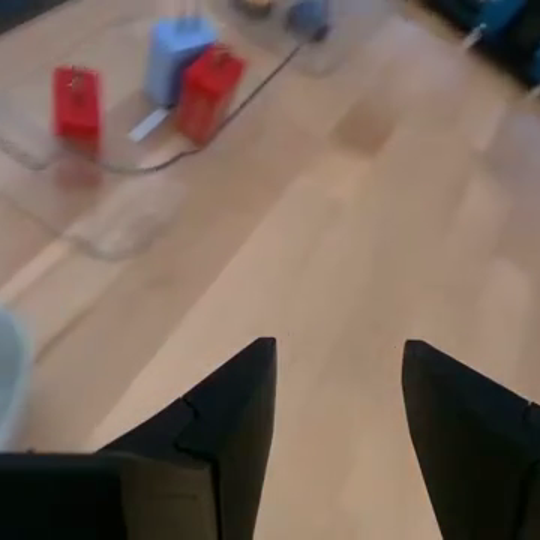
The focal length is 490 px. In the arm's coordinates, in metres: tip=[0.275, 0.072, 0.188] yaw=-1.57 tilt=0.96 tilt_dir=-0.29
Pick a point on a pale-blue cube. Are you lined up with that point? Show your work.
Pale-blue cube: pixel (173, 60)
Spot straight below the gripper: (178, 484)
Error right in the picture ≈ -0.048 m
Error up in the picture ≈ 0.268 m
Picture right, in the arm's axes = (cos(yaw), sin(yaw)) = (cos(-1.57), sin(-1.57)) = (0.001, -1.000)
Picture up, in the arm's axes = (-sin(yaw), cos(yaw)) = (1.000, 0.001)
Move = error right × picture right + error up × picture up = -0.048 × (0.001, -1.000) + 0.268 × (1.000, 0.001) = (0.268, 0.048) m
New position = tip + move = (0.275, 0.072) + (0.268, 0.048) = (0.543, 0.120) m
Length of the move = √(0.268² + 0.048²) = 0.272 m
Lined up (within 0.02 m)? 0.272 ≥ 0.02, so no
